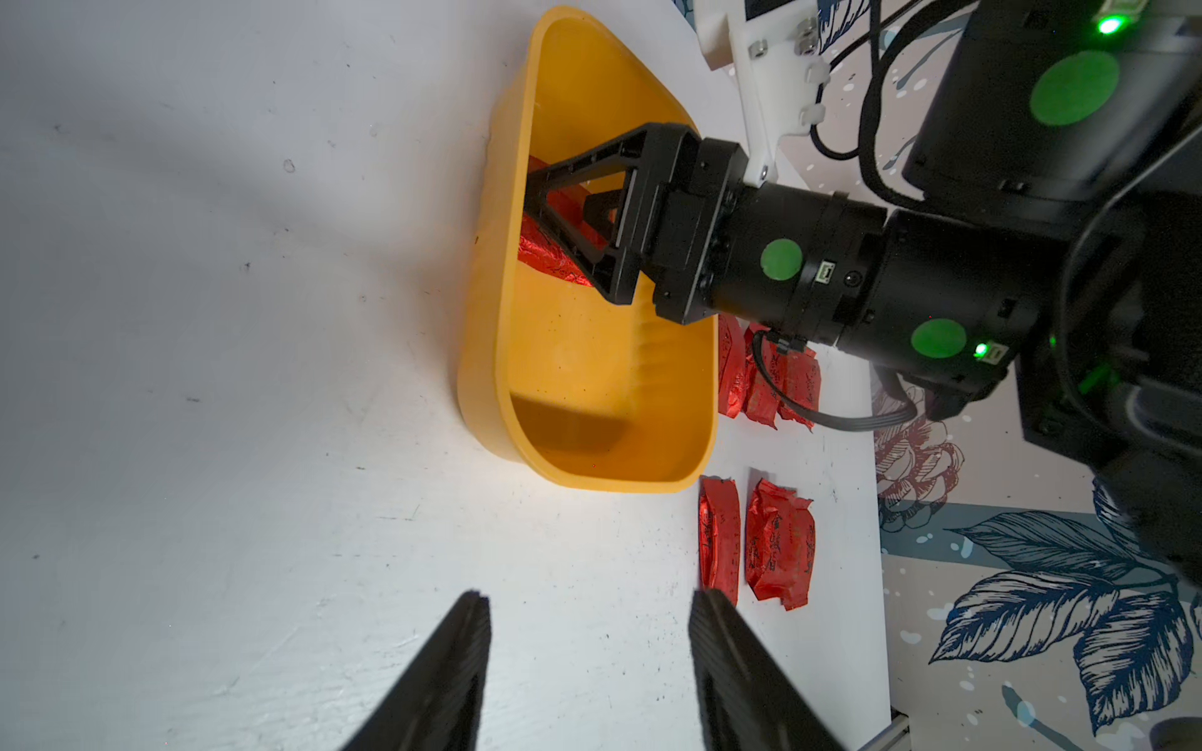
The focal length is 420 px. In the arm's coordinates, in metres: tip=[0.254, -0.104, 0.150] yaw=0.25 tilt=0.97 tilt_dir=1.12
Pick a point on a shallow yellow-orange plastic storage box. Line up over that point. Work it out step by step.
Shallow yellow-orange plastic storage box: pixel (586, 382)
Spot straight below the gripper: (385, 534)
Error right in the image ≈ 0.113 m
Error up in the image ≈ 0.079 m
Image right, in the arm's axes = (cos(yaw), sin(yaw)) = (cos(0.25), sin(0.25)) = (0.969, 0.247)
Image up, in the arm's axes = (-sin(yaw), cos(yaw)) = (-0.247, 0.969)
Move = error right × image right + error up × image up = 0.113 × (0.969, 0.247) + 0.079 × (-0.247, 0.969) = (0.090, 0.104) m
Goal = tip + move = (0.254, -0.104) + (0.090, 0.104) = (0.344, 0.000) m
Length of the move = √(0.090² + 0.104²) = 0.138 m
Lined up before the move (within 0.02 m)? 0.138 ≥ 0.02, so no
